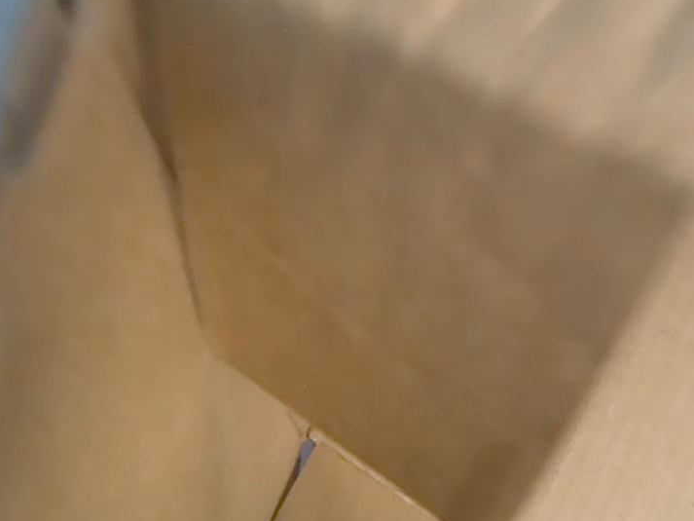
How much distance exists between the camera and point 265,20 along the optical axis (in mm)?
53

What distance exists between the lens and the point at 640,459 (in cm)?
20.0

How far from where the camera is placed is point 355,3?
49mm

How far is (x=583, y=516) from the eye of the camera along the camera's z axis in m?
0.193
